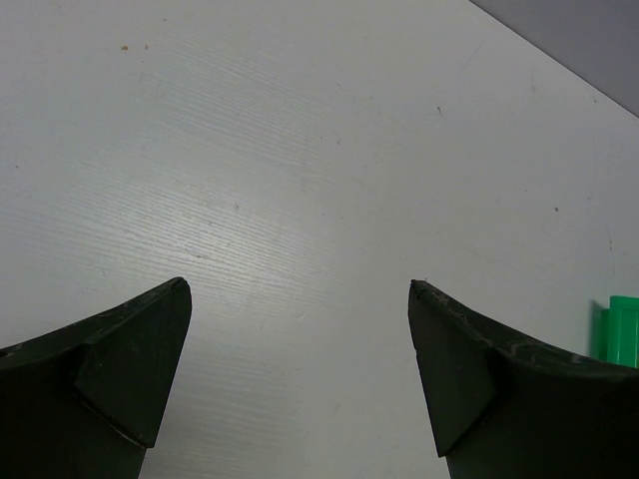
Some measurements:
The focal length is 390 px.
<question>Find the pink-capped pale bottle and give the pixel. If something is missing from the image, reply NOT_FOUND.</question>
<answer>NOT_FOUND</answer>
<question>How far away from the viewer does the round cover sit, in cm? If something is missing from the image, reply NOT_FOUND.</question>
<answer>NOT_FOUND</answer>
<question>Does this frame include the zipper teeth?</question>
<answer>No</answer>
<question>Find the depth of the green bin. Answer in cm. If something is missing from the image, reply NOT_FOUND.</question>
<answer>45.3</answer>
